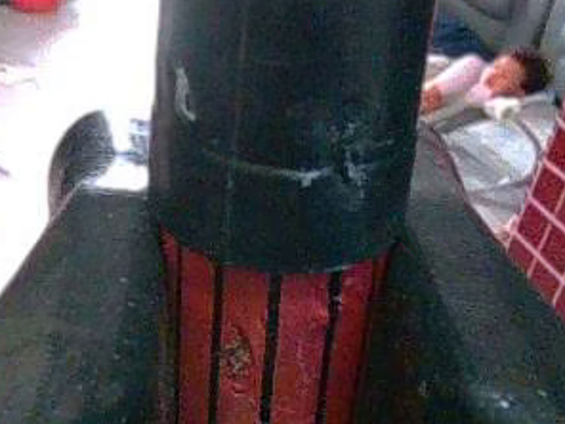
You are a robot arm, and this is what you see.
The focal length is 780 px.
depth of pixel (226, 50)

6.0 cm

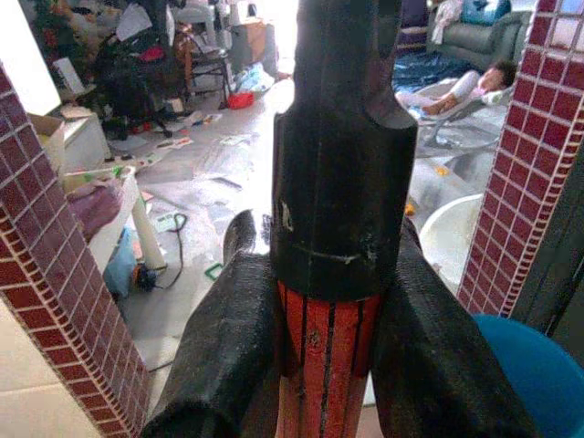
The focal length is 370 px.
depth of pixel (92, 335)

72.7 cm

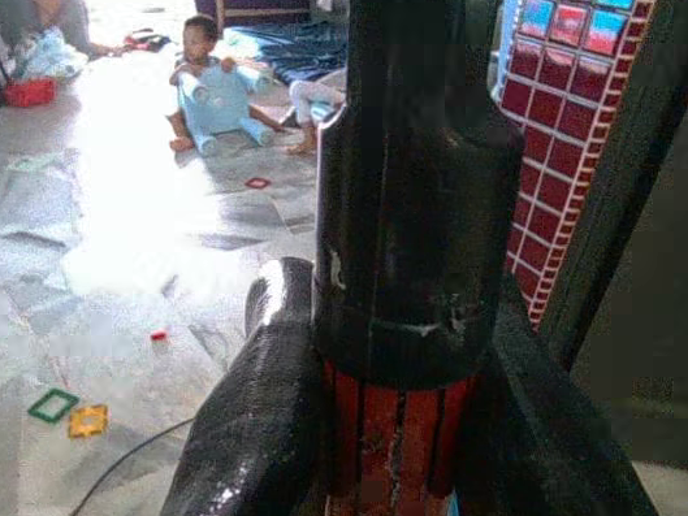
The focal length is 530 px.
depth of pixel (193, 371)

119.8 cm

